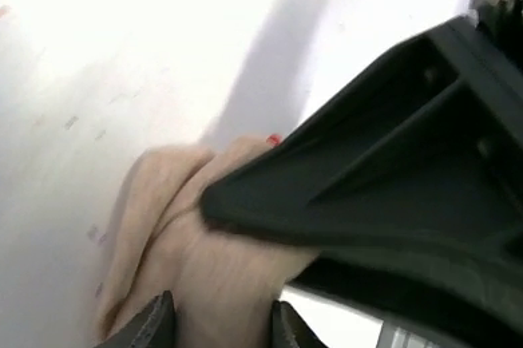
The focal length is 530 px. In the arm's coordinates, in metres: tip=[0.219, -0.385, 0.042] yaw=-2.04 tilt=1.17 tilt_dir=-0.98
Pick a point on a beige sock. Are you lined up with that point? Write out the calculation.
Beige sock: at (225, 279)
Going straight down, the gripper lands at: (222, 310)
Offset right in the image ≈ -0.007 m
Offset up in the image ≈ 0.009 m
Image right, in the arm's axes = (cos(yaw), sin(yaw)) = (cos(-2.04), sin(-2.04)) = (-0.452, -0.892)
Image up, in the arm's axes = (-sin(yaw), cos(yaw)) = (0.892, -0.452)
Move = offset right * image right + offset up * image up = -0.007 * (-0.452, -0.892) + 0.009 * (0.892, -0.452) = (0.011, 0.002) m
New position = tip + move = (0.219, -0.385) + (0.011, 0.002) = (0.230, -0.383) m
Length of the move = sqrt(0.011^2 + 0.002^2) = 0.011 m
Lined up (within 0.02 m)? 0.011 < 0.02, so yes
